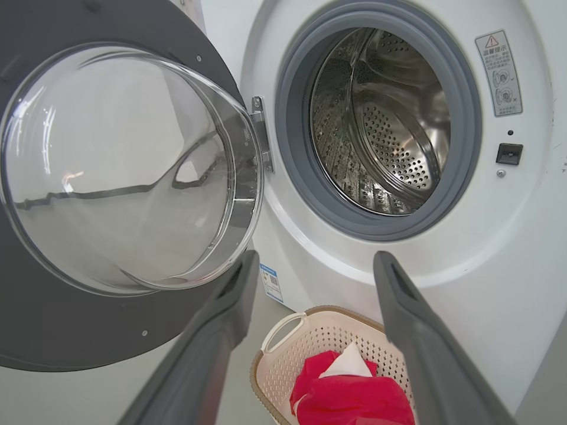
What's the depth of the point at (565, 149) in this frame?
0.236m
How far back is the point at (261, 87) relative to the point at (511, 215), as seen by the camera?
0.199m
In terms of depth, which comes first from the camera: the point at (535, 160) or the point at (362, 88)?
the point at (535, 160)
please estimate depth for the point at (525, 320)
0.318m
